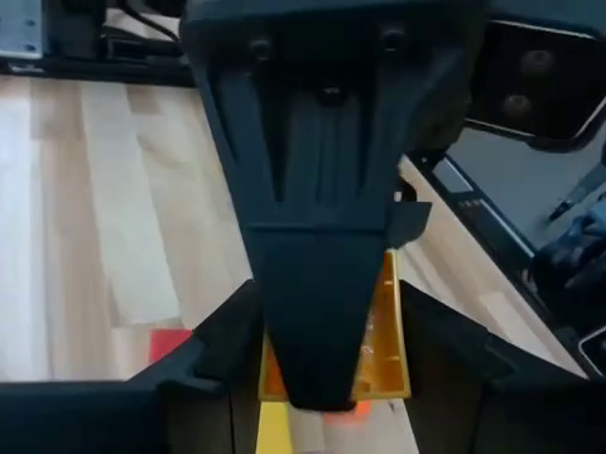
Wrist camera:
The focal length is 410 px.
Question: Can you tell how far the point at (x=321, y=223) is from the camera in cm?
Answer: 8.0

Question: Say how much deeper the point at (x=563, y=305) sits than the point at (x=283, y=409). Use cm.
Answer: 58.8

Question: How far apart, point to point, are the point at (x=351, y=274) and the point at (x=283, y=409) in cm?
Answer: 17.5

Question: Taking depth into account, what's the distance between the point at (x=321, y=223) and the point at (x=237, y=178) in cm?
Answer: 2.0

Question: 20 centimeters: is the point at (x=351, y=274) farther than that from the camera? Write 1 for yes and 0 for no.
Answer: 0

Question: how far between the point at (x=563, y=305) and the point at (x=349, y=216)
Use cm.
Answer: 90.3

